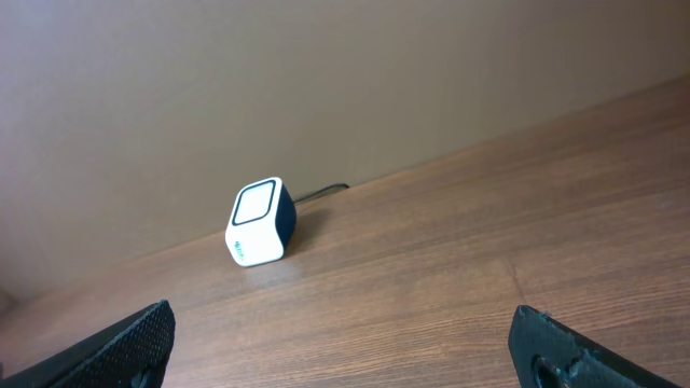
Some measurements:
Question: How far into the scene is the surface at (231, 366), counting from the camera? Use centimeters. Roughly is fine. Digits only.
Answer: 36

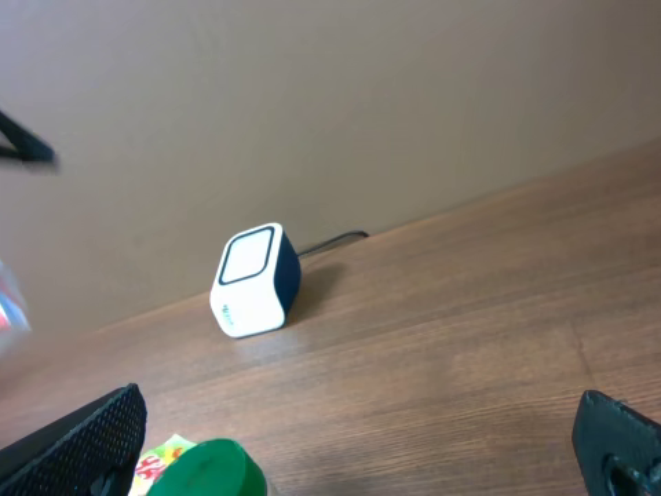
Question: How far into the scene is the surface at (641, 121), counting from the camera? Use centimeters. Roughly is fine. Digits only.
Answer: 52

